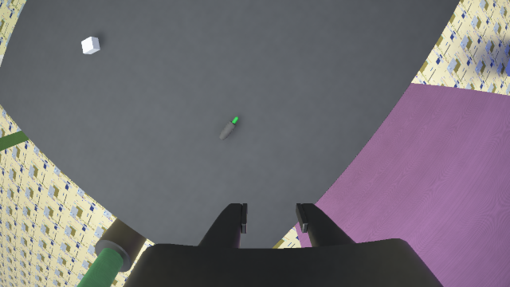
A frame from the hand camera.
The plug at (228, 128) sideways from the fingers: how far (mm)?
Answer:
left 46 millimetres
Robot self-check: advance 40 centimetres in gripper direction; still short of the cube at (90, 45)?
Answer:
nope
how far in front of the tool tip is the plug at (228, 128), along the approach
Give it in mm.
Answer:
240 millimetres
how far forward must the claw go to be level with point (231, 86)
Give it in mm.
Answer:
252 millimetres
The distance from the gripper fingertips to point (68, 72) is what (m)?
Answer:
0.426 metres
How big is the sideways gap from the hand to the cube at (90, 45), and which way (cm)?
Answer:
left 26.6 centimetres
